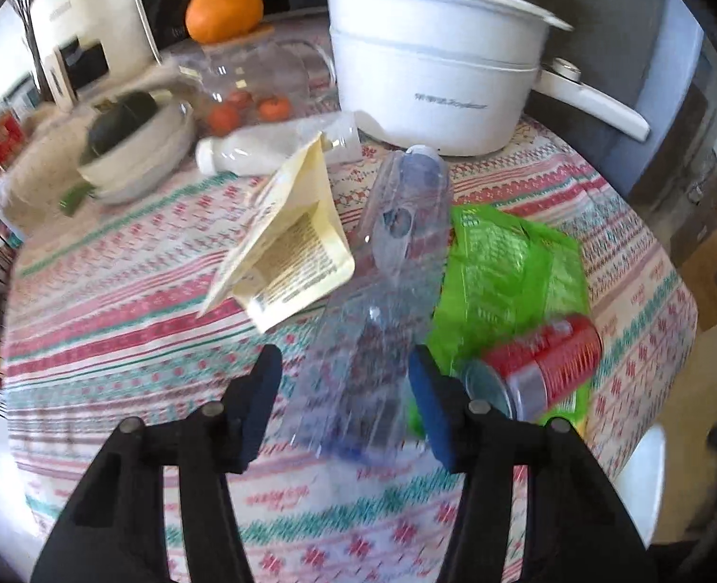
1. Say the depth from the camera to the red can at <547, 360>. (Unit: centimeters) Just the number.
12.4
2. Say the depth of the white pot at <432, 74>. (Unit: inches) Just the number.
7.0
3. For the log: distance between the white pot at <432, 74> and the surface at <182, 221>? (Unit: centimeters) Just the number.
25.5
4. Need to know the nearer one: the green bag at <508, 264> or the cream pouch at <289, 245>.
cream pouch
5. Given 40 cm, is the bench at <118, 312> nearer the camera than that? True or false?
true
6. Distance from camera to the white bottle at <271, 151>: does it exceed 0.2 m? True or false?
true
